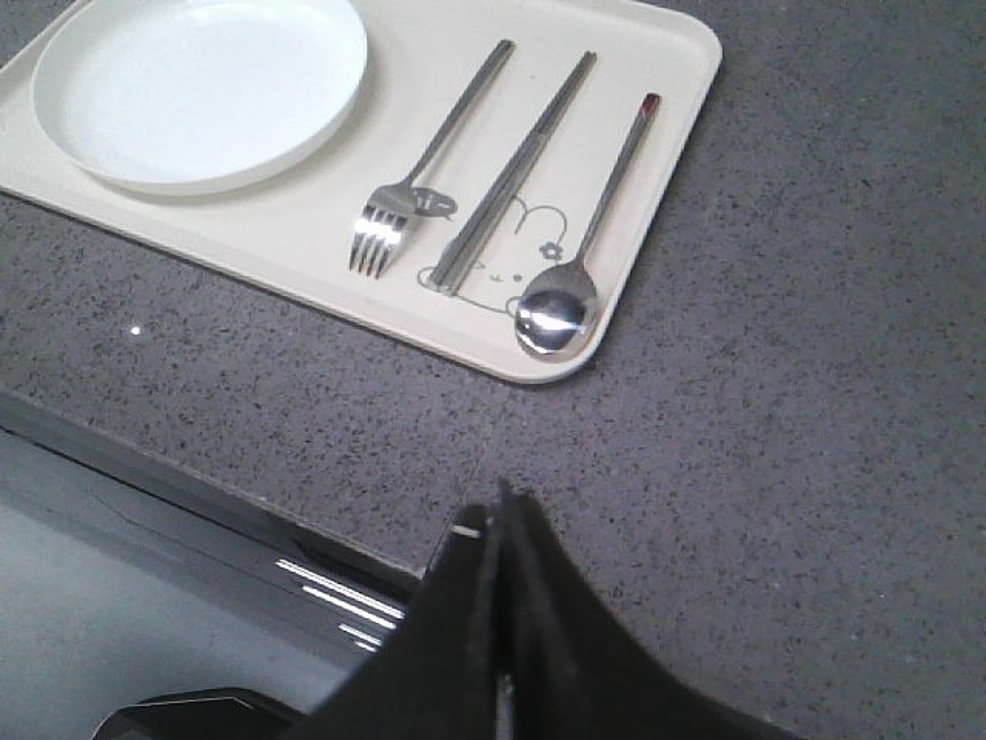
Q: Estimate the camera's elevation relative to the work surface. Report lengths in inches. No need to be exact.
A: About 12 in
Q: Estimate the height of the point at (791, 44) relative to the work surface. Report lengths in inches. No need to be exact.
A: About 0 in
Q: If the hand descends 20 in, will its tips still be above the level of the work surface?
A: No
